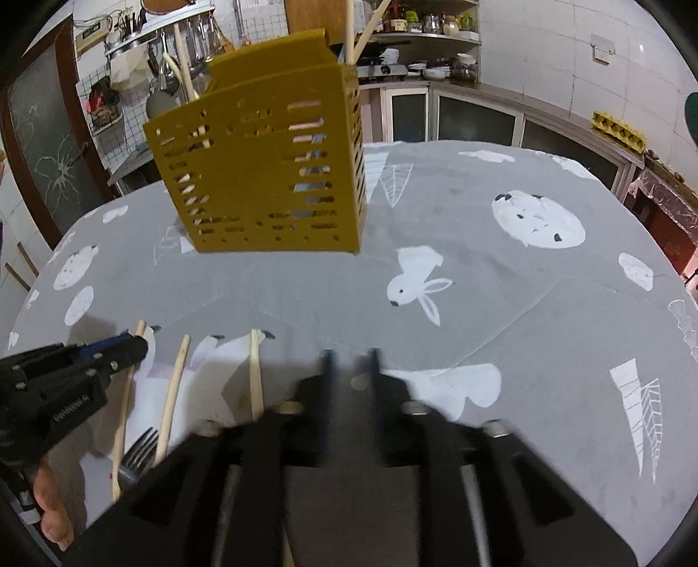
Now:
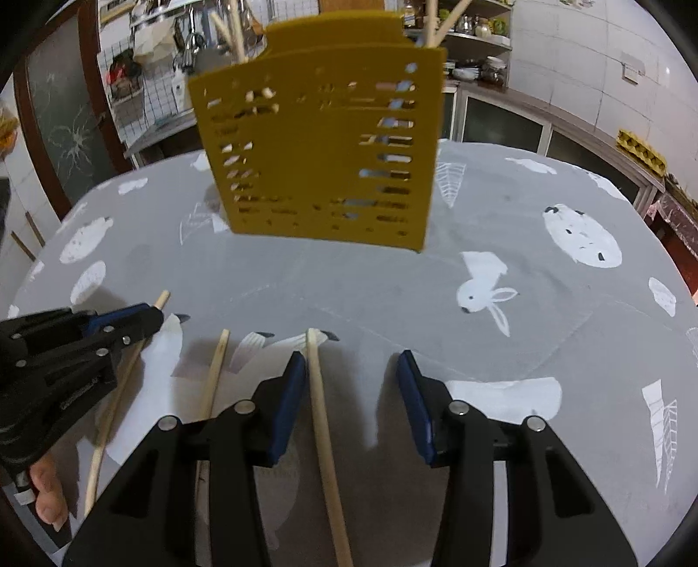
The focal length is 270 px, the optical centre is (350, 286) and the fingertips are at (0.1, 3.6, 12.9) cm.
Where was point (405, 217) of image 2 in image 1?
[335, 223]
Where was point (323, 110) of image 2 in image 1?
[259, 135]
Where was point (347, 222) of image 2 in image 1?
[287, 233]
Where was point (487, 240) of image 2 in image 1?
[427, 235]
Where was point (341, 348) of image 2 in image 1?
[277, 345]
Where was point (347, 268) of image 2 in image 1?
[288, 274]
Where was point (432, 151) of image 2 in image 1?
[349, 161]
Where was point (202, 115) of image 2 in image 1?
[157, 152]
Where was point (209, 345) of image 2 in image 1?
[174, 348]
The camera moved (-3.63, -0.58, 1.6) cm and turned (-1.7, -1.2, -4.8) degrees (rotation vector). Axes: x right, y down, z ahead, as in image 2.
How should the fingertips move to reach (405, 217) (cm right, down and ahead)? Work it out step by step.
Match in image 1: (335, 223)
Lens distortion: small
Corrected for the turn = (335, 223) rotated by (1.7, 1.2, 4.8) degrees = (346, 214)
Shift in x = 346 − 405 = -59 px
Pixels from centre = 346 − 350 = -4 px
Depth = (focal length × move right − pixels from centre × move ahead) / shift = (270 × (-3.63) − (-4) × 1.6) / (-59) = (-980.1 − (-6.4)) / (-59) = -973.7 / (-59) = 16.5 cm
Right of the camera ≈ 3.5 cm
Down from the camera ≈ -4.4 cm
From the fingertips = (right, down, depth) − fingertips = (3.5, -4.4, 16.5) − (0.1, 3.6, 12.9) = (3.4, -8.0, 3.6) cm
Is that point where the fingertips would close? no
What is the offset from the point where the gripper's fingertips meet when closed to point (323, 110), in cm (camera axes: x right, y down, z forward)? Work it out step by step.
Match in image 1: (259, 135)
Lens distortion: too large to triangulate
Depth ≈ 12.0 cm
Right of the camera ≈ -1.4 cm
Down from the camera ≈ -9.3 cm
From the fingertips = (right, down, depth) − fingertips = (-1.4, -9.3, 12.0) − (0.1, 3.6, 12.9) = (-1.5, -12.9, -0.9) cm
Is that point where the fingertips would close? no
